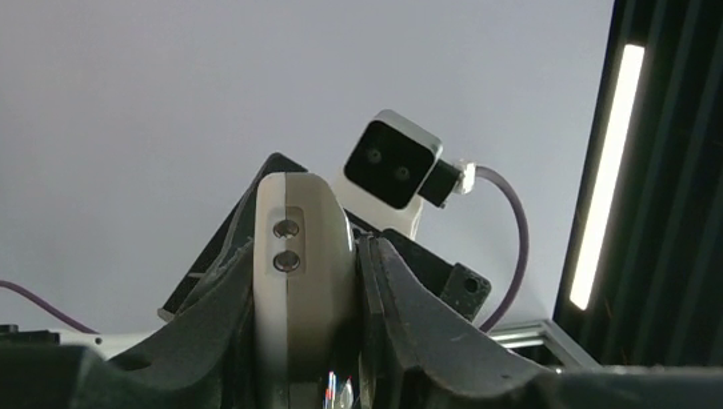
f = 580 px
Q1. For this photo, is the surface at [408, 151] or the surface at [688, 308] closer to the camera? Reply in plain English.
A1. The surface at [408, 151], by the look of it.

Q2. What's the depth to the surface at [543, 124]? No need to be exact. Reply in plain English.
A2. It's about 938mm away.

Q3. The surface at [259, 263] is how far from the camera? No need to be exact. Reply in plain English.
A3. Approximately 110mm.

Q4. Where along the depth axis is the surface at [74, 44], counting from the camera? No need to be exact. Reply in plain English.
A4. Looks like 692mm.

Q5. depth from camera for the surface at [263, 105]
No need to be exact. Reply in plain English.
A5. Somewhere near 793mm.

